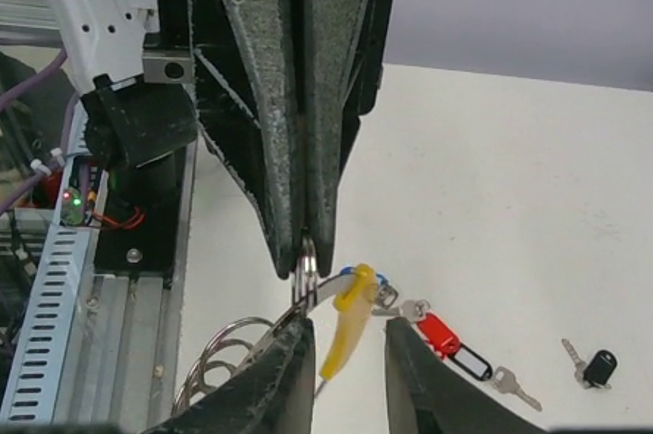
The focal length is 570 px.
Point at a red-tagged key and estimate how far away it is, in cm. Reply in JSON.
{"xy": [443, 339], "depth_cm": 53.3}
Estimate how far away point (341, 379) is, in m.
0.497
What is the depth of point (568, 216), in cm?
66.7
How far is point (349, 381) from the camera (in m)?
0.497
